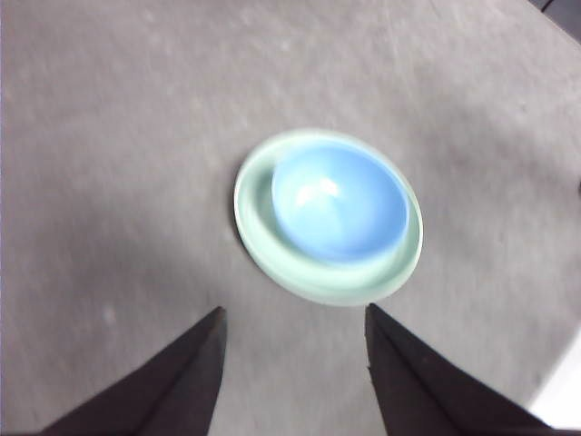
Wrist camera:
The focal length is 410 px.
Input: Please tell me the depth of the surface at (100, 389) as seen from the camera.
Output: 31.2cm
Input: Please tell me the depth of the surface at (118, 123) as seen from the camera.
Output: 43.5cm
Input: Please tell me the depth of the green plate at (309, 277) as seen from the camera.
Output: 39.7cm
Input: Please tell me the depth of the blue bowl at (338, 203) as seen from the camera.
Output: 45.1cm
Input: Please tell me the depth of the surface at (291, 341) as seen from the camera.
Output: 36.7cm
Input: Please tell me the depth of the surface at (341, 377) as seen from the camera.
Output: 36.3cm
